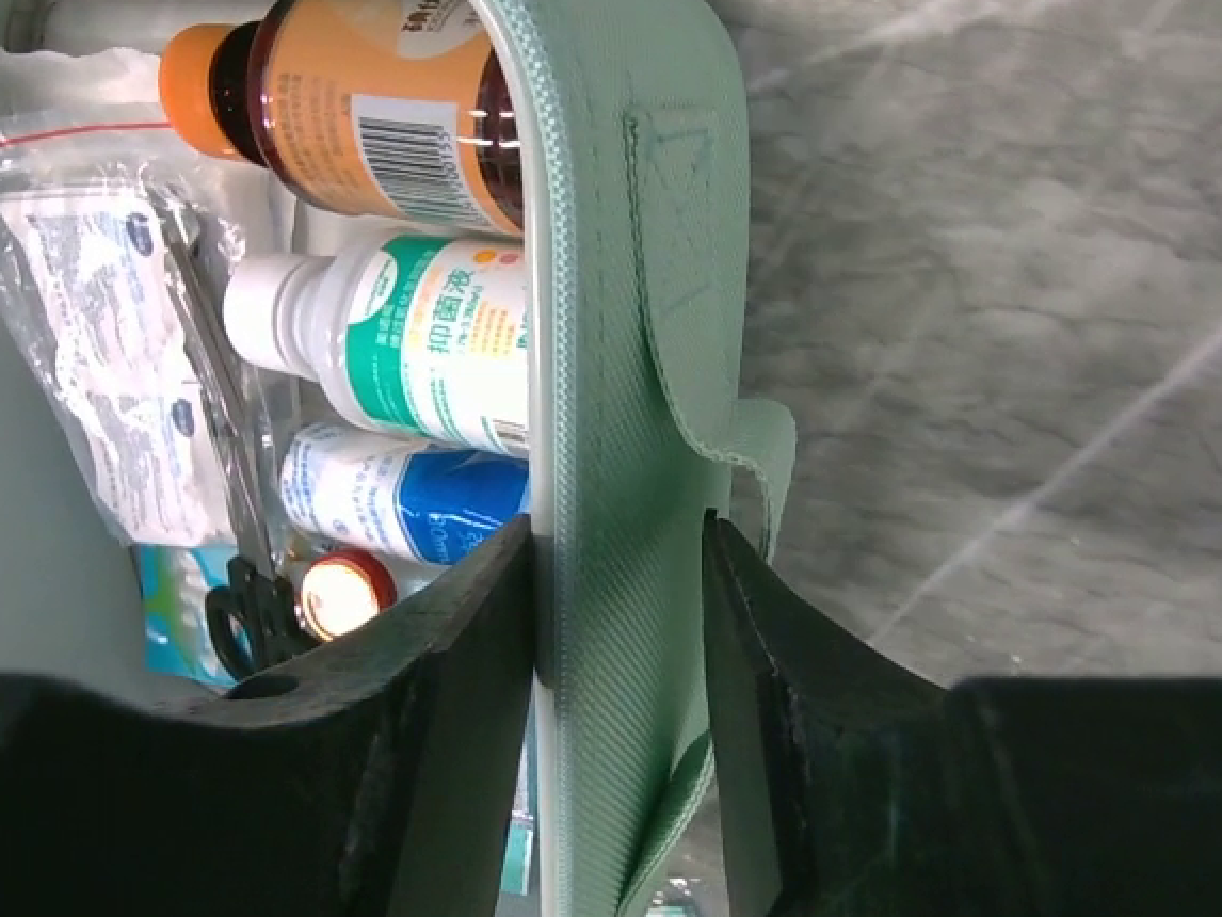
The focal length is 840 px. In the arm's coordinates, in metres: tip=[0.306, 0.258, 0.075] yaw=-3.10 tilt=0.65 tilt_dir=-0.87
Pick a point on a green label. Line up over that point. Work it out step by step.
Green label: at (412, 331)
Going straight down, the gripper lands at: (621, 536)
Error right in the picture ≈ -0.049 m
Error up in the picture ≈ 0.030 m
Picture right, in the arm's axes = (cos(yaw), sin(yaw)) = (cos(-3.10), sin(-3.10)) = (-0.999, -0.042)
Picture up, in the arm's axes = (-sin(yaw), cos(yaw)) = (0.042, -0.999)
Move = error right × picture right + error up × picture up = -0.049 × (-0.999, -0.042) + 0.030 × (0.042, -0.999) = (0.050, -0.028) m
Target = tip + move = (0.306, 0.258) + (0.050, -0.028) = (0.356, 0.230) m
Distance to move = √(0.050² + (-0.028)²) = 0.057 m
Lined up already (within 0.02 m)? 0.057 ≥ 0.02, so no
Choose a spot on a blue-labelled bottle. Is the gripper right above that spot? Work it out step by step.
Blue-labelled bottle: at (391, 497)
Going straight down, the gripper lands at: (621, 536)
Error right in the picture ≈ -0.069 m
Error up in the picture ≈ -0.014 m (measured in the arm's xy plane; from this camera angle, the point appears above the landing spot)
Picture right, in the arm's axes = (cos(yaw), sin(yaw)) = (cos(-3.10), sin(-3.10)) = (-0.999, -0.042)
Picture up, in the arm's axes = (-sin(yaw), cos(yaw)) = (0.042, -0.999)
Move = error right × picture right + error up × picture up = -0.069 × (-0.999, -0.042) + (-0.014) × (0.042, -0.999) = (0.068, 0.017) m
Target = tip + move = (0.306, 0.258) + (0.068, 0.017) = (0.374, 0.275) m
Distance to move = √(0.068² + 0.017²) = 0.070 m
Lined up (within 0.02 m)? 0.070 ≥ 0.02, so no
